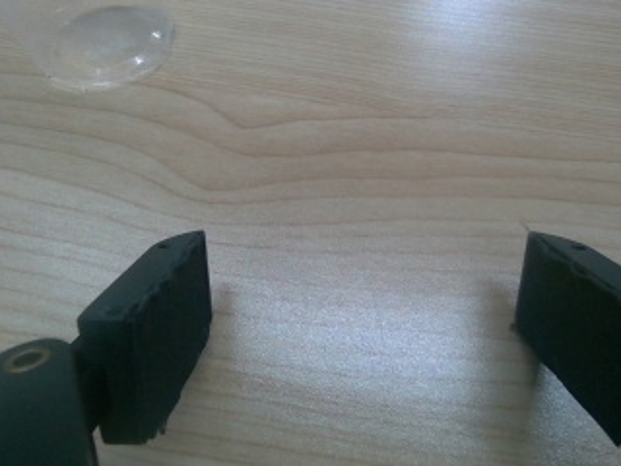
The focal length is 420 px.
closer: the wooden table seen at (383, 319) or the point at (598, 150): The wooden table seen at (383, 319).
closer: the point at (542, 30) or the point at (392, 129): The point at (392, 129).
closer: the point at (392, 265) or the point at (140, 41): The point at (392, 265).
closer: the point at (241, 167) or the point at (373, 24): The point at (241, 167).
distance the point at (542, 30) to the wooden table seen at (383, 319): 0.132 m.
